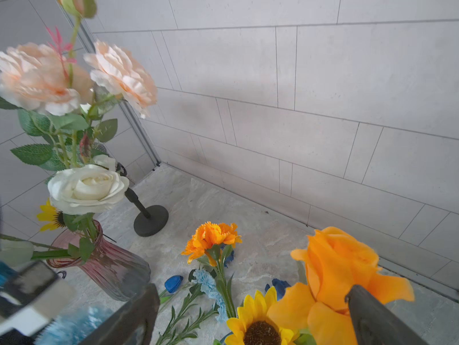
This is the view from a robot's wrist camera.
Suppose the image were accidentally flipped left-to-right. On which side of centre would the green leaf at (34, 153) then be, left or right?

right

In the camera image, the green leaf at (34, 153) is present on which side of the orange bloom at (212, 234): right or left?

left

